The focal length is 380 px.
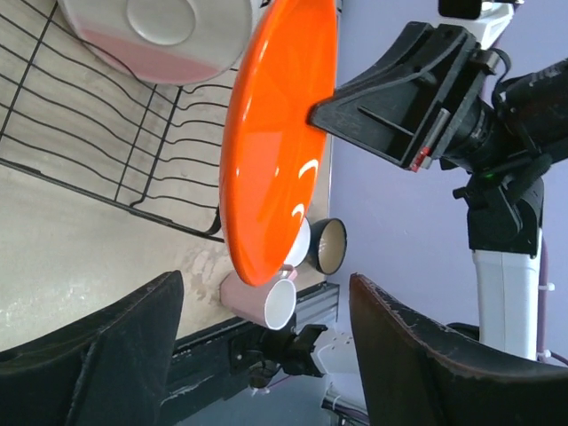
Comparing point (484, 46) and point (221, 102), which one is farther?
point (221, 102)

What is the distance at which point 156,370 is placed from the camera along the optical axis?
0.363 feet

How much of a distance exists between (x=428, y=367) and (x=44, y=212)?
0.46m

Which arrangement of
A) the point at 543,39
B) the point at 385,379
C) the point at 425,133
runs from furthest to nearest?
the point at 543,39 → the point at 425,133 → the point at 385,379

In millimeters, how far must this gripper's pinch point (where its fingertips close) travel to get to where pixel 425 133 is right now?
181

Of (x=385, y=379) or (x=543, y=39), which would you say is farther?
(x=543, y=39)

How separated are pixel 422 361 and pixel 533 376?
0.091ft

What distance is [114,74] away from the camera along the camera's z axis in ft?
1.53

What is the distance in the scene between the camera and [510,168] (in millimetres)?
330

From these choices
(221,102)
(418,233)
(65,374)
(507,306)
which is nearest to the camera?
(65,374)

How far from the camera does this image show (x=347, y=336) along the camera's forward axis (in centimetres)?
65.1

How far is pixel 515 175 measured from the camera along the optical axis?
331 millimetres

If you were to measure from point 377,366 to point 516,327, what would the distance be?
37.2 cm

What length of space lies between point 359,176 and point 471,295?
0.36 metres

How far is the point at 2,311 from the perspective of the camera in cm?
39.9

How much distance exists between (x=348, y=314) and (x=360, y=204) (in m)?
0.29

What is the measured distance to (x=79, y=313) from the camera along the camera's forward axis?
467mm

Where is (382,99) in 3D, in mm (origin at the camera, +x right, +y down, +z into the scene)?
(68, -77, 261)

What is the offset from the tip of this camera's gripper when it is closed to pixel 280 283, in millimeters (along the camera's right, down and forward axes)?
(2, 88, 467)

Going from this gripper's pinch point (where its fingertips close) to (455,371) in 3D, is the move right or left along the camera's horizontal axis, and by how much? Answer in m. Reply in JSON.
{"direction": "right", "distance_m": 0.033}

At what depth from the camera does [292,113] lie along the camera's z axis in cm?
22.3

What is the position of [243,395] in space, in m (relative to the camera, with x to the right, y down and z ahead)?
(-0.077, 0.346, 0.722)

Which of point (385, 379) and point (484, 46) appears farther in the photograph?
point (484, 46)

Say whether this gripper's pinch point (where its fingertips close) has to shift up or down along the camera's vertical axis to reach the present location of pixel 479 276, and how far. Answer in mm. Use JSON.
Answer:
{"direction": "down", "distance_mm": 40}

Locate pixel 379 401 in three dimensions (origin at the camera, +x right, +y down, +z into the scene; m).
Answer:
(0.024, 0.047, 0.096)

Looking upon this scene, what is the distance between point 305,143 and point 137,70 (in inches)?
12.41

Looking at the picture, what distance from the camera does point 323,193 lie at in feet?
2.99
